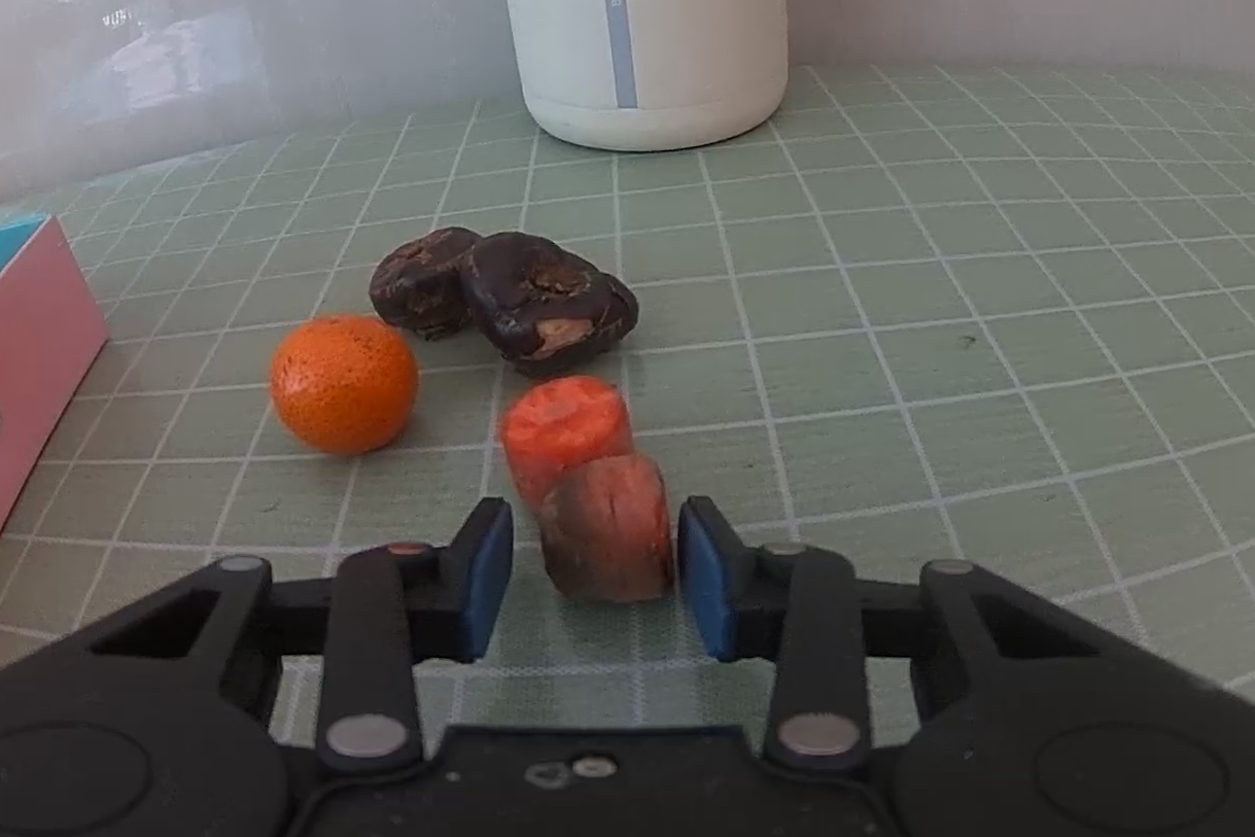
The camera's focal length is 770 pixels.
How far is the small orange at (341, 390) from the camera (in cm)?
19.5
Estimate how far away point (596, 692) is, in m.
0.139
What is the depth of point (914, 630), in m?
0.082
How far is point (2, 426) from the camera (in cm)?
19.0
